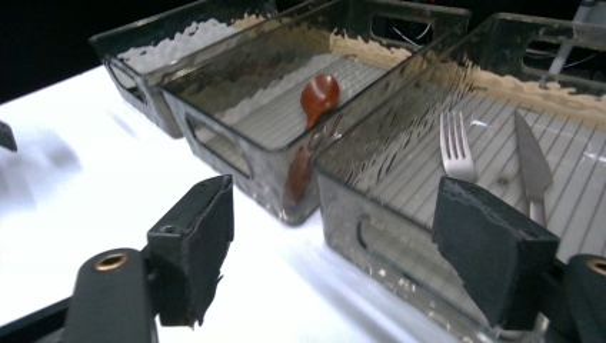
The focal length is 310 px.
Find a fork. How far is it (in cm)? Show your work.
Pixel: (455, 146)
Edge pixels: (440, 151), (468, 145)
Span in the image = √((468 − 440)² + (151 − 145)²) = 29 px
Physical span ≈ 2.5 cm
Depth = focal length × physical span / span in the image = 310 × 2.5 / 29 = 26.7 cm
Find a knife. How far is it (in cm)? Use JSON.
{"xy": [533, 166], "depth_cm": 24.2}
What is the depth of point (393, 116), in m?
0.225
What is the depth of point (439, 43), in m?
0.262
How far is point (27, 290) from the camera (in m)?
0.222
